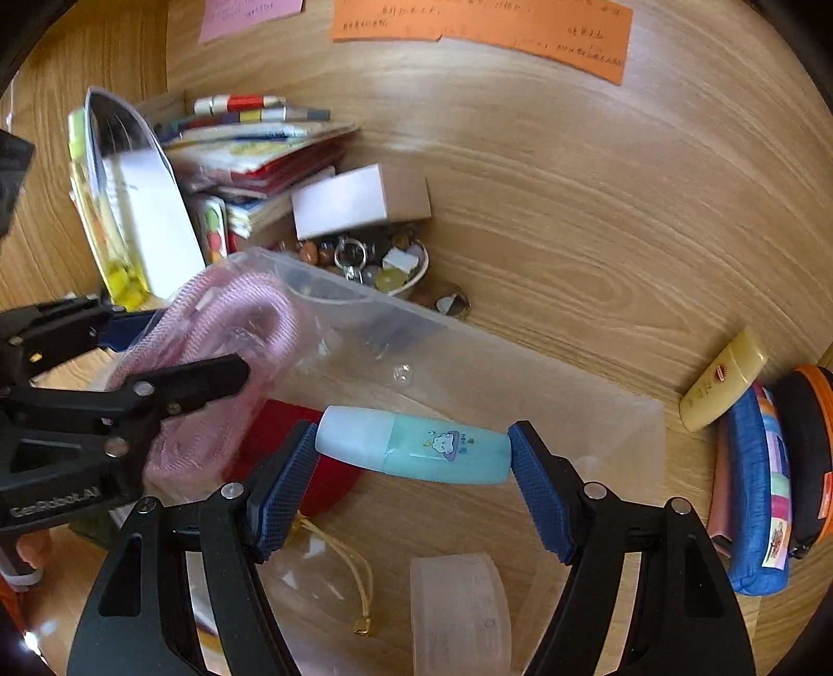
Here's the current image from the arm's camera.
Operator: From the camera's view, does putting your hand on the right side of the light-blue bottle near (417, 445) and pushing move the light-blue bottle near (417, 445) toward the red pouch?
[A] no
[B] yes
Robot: B
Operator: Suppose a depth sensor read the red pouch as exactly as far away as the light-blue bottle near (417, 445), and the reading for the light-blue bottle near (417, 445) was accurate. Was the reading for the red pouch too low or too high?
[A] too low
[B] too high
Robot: A
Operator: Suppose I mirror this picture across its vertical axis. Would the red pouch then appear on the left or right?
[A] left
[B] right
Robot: B
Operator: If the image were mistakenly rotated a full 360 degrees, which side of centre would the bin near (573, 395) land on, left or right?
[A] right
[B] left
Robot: A
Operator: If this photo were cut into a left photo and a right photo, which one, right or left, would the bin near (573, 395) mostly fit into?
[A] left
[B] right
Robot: B
